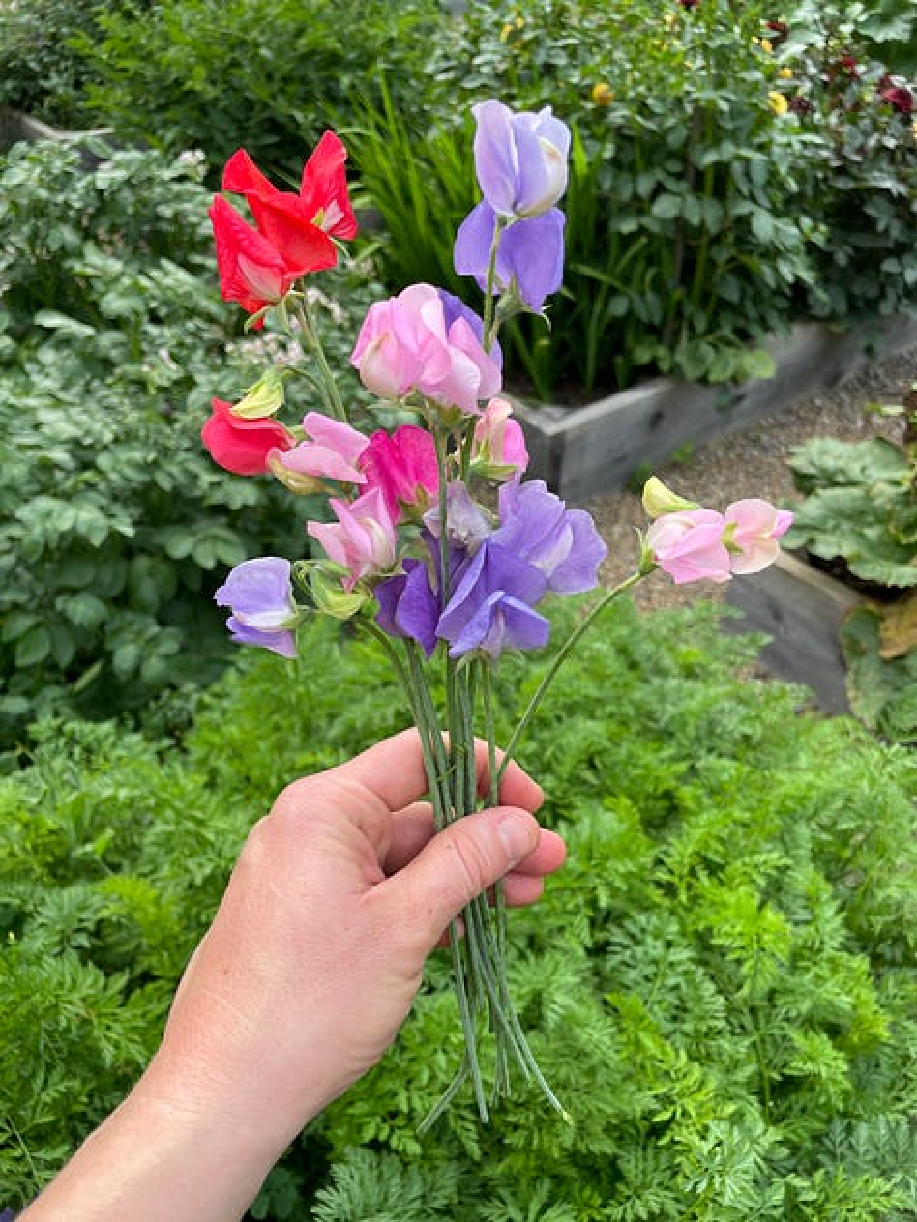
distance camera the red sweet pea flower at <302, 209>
0.472 m
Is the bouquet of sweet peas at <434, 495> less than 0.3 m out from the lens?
no
